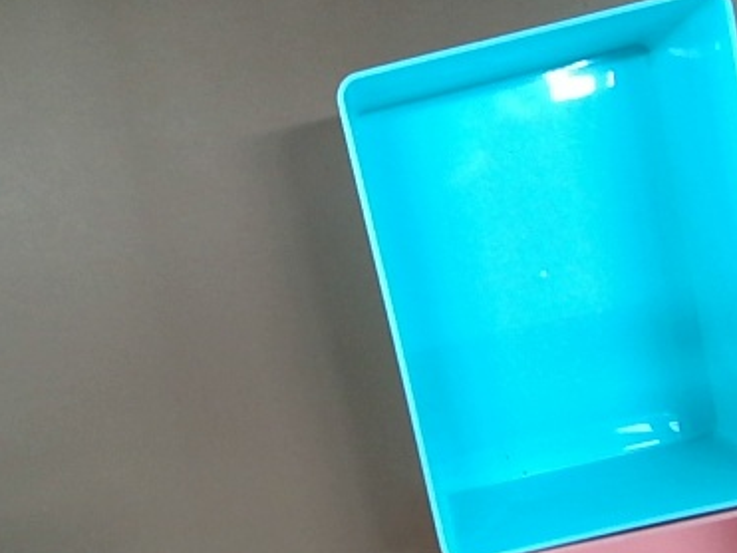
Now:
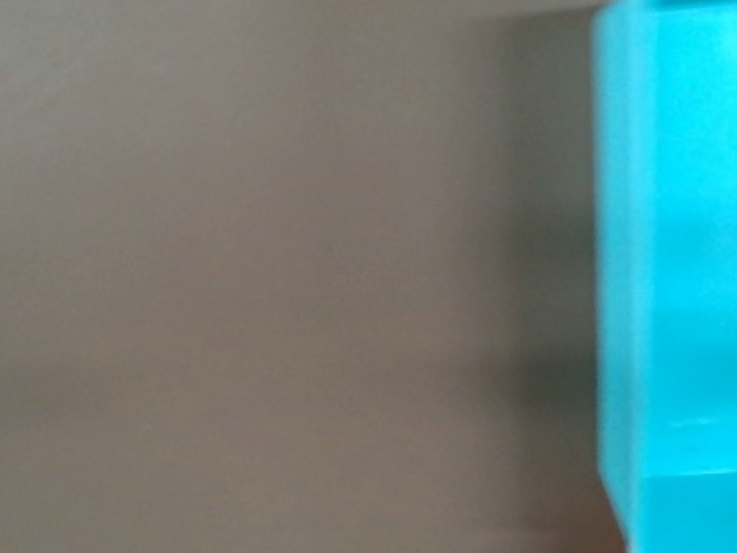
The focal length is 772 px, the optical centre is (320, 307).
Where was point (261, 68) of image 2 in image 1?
[96, 199]
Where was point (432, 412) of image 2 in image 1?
[284, 462]
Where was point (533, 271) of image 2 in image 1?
[344, 328]
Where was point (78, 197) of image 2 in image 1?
out of view
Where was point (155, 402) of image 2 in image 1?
[49, 490]
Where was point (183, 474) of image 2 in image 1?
[81, 551]
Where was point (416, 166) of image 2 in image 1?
[232, 257]
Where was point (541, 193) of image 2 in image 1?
[337, 264]
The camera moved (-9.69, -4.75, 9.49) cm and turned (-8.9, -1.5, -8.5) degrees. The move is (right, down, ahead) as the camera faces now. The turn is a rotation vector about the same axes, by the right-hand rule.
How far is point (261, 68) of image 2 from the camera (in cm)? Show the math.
In image 1: (96, 199)
Lens distortion: small
With the camera's turn undone = (96, 199) rotated by (8.9, 1.5, 8.5) degrees = (138, 43)
Parallax in x = 138 - 261 = -123 px
Pixels from centre = 138 - 320 = -182 px
Depth = (focal length × move right - pixels from centre × move ahead) / parallax = (772 × (-9.69) - (-182) × 9.49) / (-123) = (-7480.68 - (-1727.18)) / (-123) = -5753.5 / (-123) = 46.8 cm
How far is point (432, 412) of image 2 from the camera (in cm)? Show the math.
In image 1: (284, 462)
Lens distortion: small
With the camera's turn undone = (284, 462) rotated by (8.9, 1.5, 8.5) degrees = (291, 335)
Parallax in x = 291 - 432 = -141 px
Pixels from centre = 291 - 320 = -29 px
Depth = (focal length × move right - pixels from centre × move ahead) / parallax = (772 × (-9.69) - (-29) × 9.49) / (-141) = (-7480.68 - (-275.21)) / (-141) = -7205.47 / (-141) = 51.1 cm
